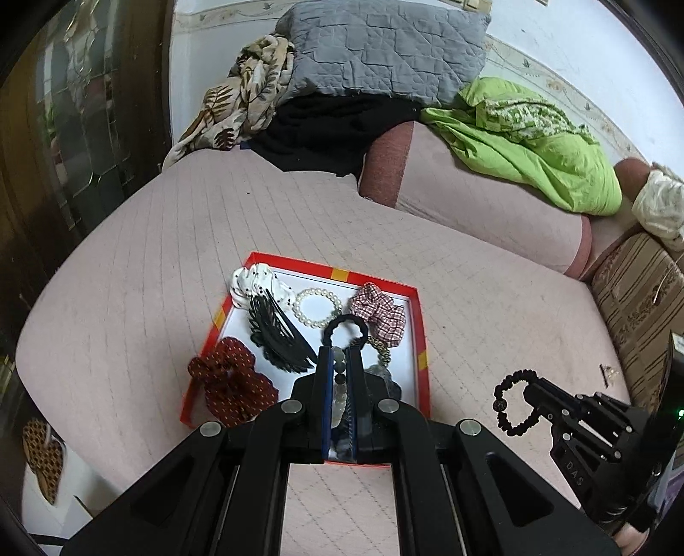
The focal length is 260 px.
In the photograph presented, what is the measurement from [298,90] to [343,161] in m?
0.253

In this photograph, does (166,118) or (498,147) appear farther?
(166,118)

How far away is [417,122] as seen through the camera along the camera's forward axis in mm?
616

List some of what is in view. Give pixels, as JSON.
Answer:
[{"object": "black beaded bracelet", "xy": [515, 401]}]

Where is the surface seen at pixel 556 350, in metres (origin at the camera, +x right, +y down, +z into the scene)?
(0.454, 0.134, 0.402)

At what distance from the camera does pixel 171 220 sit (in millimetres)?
445

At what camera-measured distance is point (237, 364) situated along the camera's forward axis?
257mm

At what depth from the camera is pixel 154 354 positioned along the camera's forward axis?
0.874 feet

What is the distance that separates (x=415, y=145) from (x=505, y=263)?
1.223 feet

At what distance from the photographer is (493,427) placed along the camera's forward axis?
287 mm

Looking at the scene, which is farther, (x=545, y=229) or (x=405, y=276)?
(x=545, y=229)

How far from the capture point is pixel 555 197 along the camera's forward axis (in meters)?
0.529

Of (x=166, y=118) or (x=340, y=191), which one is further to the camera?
(x=166, y=118)

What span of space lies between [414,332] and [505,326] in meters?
0.213

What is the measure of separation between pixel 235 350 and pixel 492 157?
2.182 ft

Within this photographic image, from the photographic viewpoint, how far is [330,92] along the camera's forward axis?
58.2 centimetres

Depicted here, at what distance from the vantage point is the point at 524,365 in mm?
369

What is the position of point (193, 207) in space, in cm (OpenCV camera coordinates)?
(-31.1, -16.8, 47.7)
